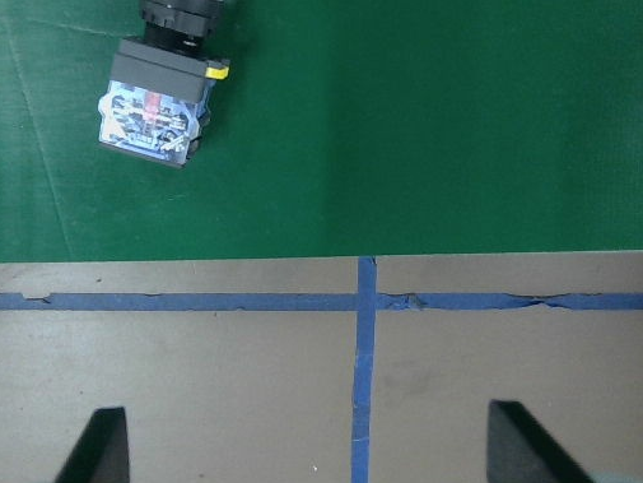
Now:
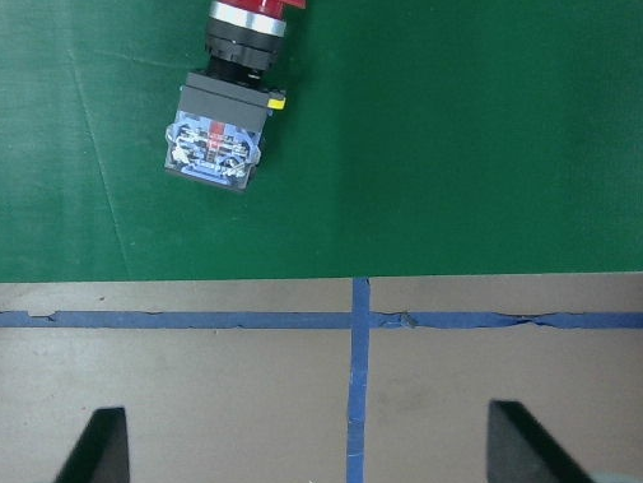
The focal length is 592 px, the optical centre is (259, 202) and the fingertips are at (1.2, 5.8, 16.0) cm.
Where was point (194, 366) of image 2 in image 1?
[194, 349]
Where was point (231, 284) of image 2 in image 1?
[231, 265]
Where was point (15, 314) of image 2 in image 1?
[10, 296]
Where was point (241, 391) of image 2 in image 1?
[243, 375]
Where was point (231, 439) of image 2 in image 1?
[233, 423]
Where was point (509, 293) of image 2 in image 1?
[521, 273]
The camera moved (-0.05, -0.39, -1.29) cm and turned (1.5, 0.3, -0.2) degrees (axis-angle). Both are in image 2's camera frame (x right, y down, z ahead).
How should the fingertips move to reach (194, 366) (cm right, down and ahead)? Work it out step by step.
Match in image 1: (194, 349)
Lens distortion: small
Corrected for the turn = (194, 349) rotated by (-1.5, -0.3, 0.2) degrees = (190, 365)
Disparity in x = 190 - 194 = -4 px, too small to triangulate
Depth by eye ≈ 34.6 cm
Right of the camera = (x - centre x) · depth / focal length = (194 - 259) · 34.6 / 592 = -3.8 cm
Down from the camera = (y - centre y) · depth / focal length = (366 - 202) · 34.6 / 592 = 9.6 cm
Offset = (right, down, depth) - fingertips = (-3.8, 9.6, 34.6) - (1.2, 5.8, 16.0) = (-5.0, 3.8, 18.6) cm
Between the fingers? no
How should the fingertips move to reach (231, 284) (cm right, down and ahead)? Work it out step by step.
Match in image 1: (231, 265)
Lens distortion: small
Corrected for the turn = (231, 265) rotated by (-1.5, -0.3, 0.2) degrees = (228, 281)
Disparity in x = 228 - 231 = -3 px, too small to triangulate
Depth by eye ≈ 33.7 cm
Right of the camera = (x - centre x) · depth / focal length = (231 - 259) · 33.7 / 592 = -1.6 cm
Down from the camera = (y - centre y) · depth / focal length = (284 - 202) · 33.7 / 592 = 4.7 cm
Offset = (right, down, depth) - fingertips = (-1.6, 4.7, 33.7) - (1.2, 5.8, 16.0) = (-2.8, -1.1, 17.7) cm
Between the fingers? no
